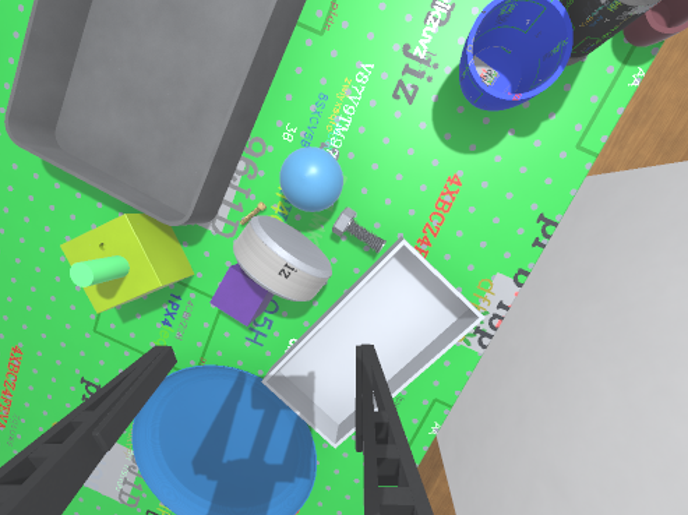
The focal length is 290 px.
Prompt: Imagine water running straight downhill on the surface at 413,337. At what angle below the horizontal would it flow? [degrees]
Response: 0

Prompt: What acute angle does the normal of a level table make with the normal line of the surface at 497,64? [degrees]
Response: 0

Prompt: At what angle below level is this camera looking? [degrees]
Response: 78

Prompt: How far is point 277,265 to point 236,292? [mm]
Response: 78

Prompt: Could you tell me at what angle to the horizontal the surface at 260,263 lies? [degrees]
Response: 8

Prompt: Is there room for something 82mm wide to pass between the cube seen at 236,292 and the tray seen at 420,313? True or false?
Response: False.

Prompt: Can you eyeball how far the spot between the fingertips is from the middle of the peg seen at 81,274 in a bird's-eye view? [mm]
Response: 203

